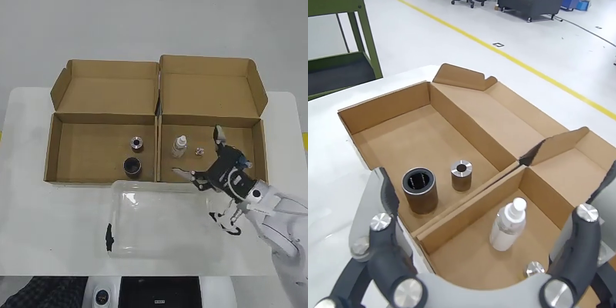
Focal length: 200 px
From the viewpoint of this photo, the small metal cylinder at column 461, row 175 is 0.4 meters away.
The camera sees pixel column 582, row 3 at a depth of 4.4 meters.
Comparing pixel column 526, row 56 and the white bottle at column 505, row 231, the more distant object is pixel column 526, row 56.
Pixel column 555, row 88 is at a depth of 1.9 meters.
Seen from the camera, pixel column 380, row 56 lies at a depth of 2.1 meters.
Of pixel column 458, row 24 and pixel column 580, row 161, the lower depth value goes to pixel column 580, row 161.
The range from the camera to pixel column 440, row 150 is 0.5 meters.
